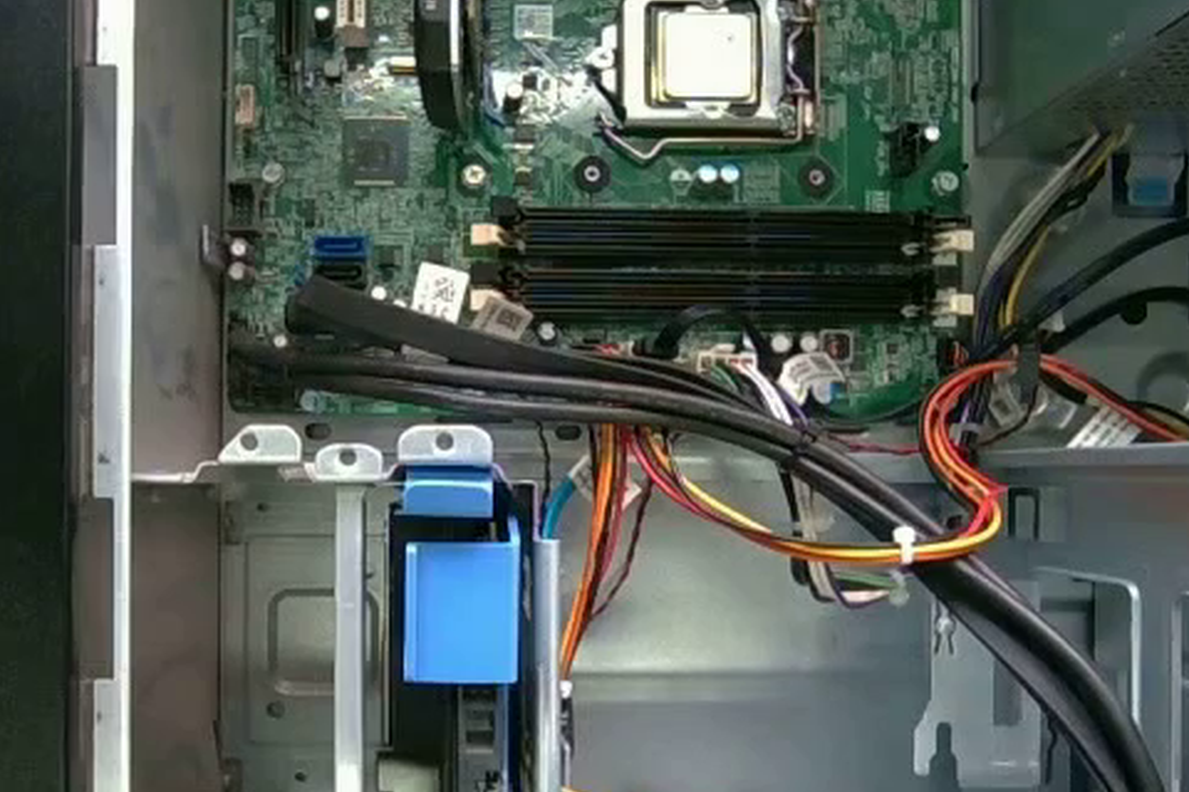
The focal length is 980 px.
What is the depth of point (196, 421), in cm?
29.6
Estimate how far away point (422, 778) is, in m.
0.19
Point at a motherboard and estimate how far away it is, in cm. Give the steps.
Pixel: (546, 105)
Endpoints: (226, 142), (962, 142)
Size in pixels = 962 - 226 = 736 px
Actual size ≈ 24.6 cm
Depth = focal length × actual size / size in pixels = 980 × 24.6 / 736 = 32.8 cm
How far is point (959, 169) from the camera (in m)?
0.33
